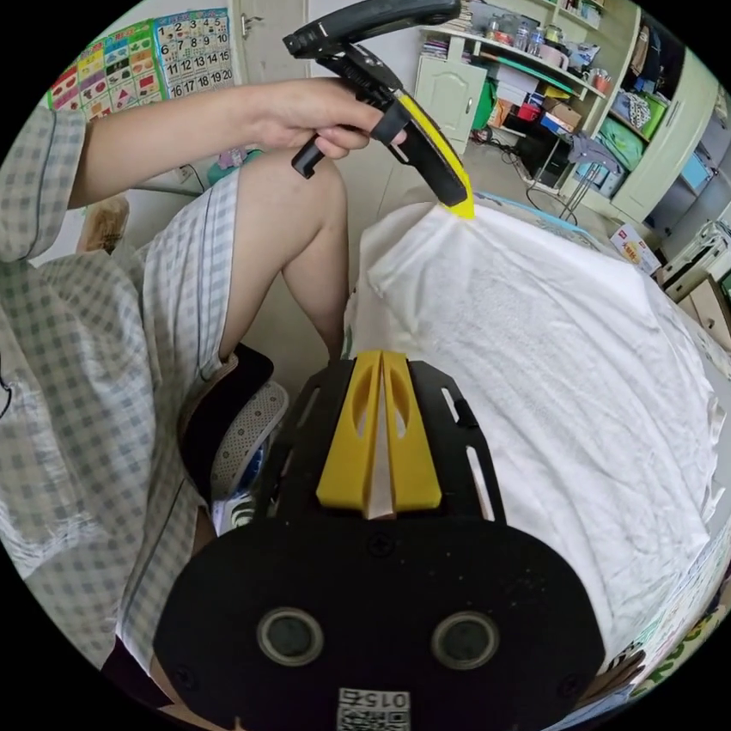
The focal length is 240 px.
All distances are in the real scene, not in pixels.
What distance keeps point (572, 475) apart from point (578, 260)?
0.282 metres

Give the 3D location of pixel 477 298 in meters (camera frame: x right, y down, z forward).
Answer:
(0.116, -0.070, 0.233)

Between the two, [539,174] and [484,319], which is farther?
[539,174]

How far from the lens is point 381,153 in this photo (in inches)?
59.47

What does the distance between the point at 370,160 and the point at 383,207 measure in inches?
26.17

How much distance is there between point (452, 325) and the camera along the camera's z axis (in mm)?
231

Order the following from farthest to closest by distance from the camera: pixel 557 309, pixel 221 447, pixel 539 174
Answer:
pixel 539 174, pixel 221 447, pixel 557 309

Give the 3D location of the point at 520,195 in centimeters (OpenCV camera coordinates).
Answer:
(117.5, -131.0, 136.7)

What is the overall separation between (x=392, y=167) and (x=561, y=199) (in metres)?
1.544

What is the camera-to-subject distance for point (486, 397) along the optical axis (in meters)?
0.201

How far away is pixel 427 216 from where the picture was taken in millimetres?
274

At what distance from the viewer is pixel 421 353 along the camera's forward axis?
0.757ft

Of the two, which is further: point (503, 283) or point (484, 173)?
point (484, 173)

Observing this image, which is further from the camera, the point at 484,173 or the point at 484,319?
the point at 484,173

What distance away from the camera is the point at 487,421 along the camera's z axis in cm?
19.4

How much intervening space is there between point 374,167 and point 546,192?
151.8 cm

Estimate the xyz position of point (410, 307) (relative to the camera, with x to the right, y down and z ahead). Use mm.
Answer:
(47, -62, 252)

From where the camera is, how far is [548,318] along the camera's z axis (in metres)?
0.222

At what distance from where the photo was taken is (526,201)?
134.4 centimetres

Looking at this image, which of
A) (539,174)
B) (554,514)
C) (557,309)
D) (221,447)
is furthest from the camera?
(539,174)

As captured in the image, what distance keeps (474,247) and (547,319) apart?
119 millimetres

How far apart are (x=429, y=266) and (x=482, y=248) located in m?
0.071

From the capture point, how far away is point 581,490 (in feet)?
0.545
